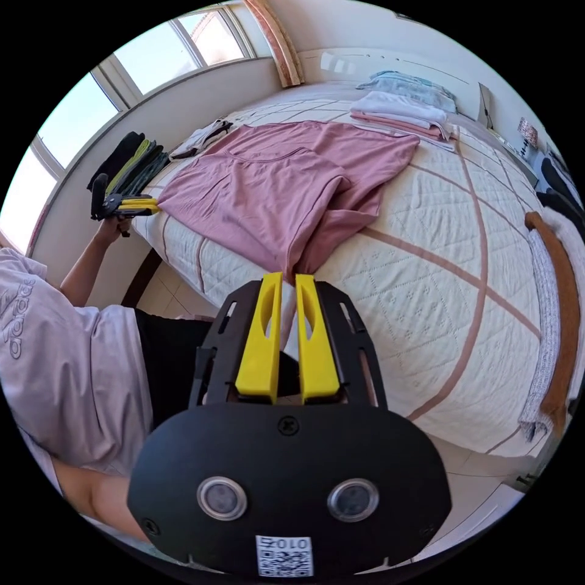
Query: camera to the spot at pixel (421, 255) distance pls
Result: 164 mm, roughly.
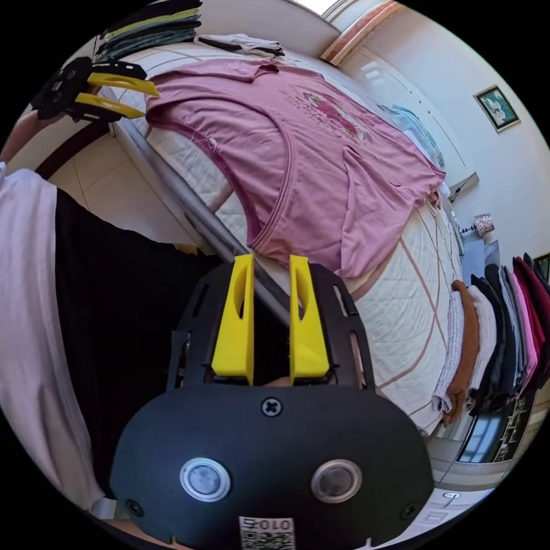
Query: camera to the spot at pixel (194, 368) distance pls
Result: 59 mm, roughly.
